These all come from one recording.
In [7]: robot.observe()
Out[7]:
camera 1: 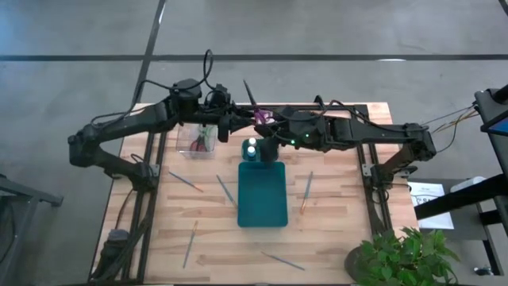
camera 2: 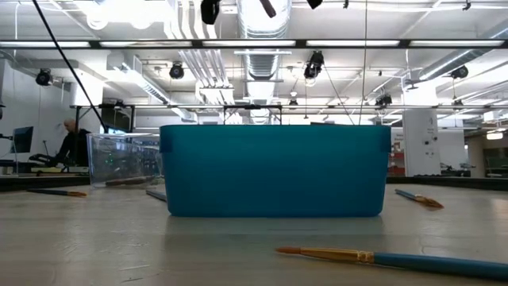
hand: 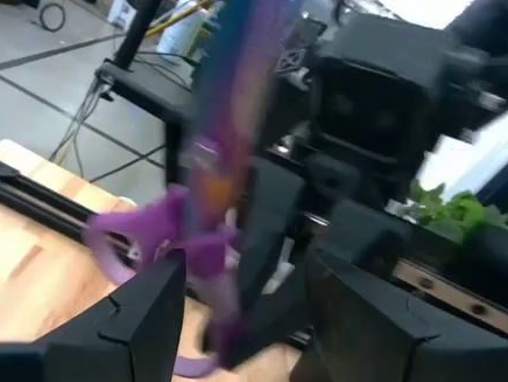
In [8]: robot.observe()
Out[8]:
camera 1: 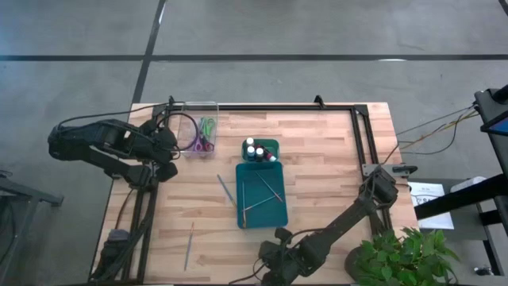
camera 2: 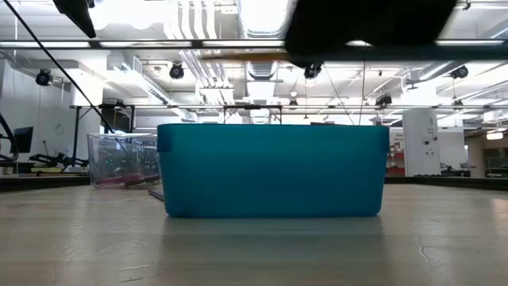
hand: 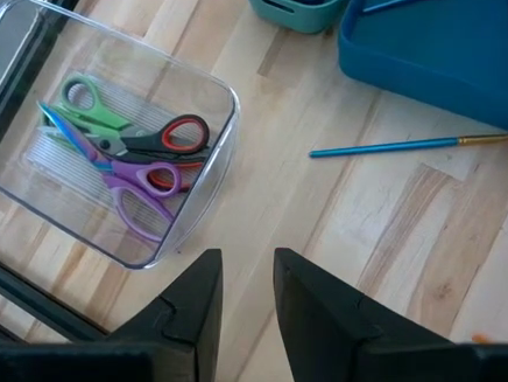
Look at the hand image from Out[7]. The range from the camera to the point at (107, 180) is 2.37 m.
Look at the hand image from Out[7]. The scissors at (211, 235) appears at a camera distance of 0.10 m.
